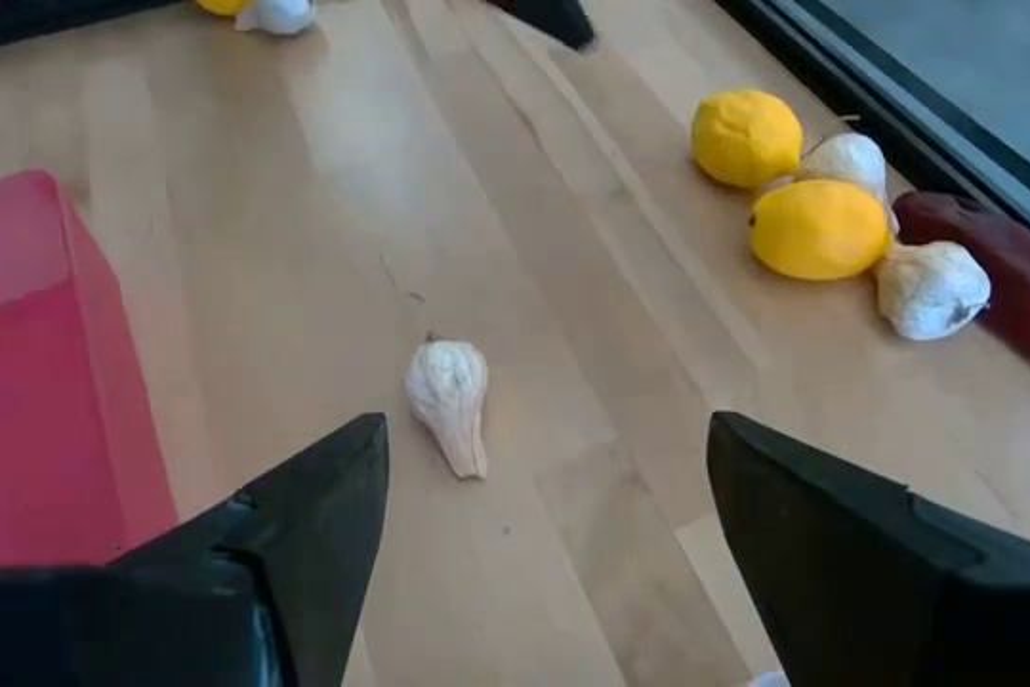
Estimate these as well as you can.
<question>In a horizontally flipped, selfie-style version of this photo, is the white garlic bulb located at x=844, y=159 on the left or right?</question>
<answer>left</answer>
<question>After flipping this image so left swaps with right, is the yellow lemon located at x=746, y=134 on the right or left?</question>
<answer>left</answer>
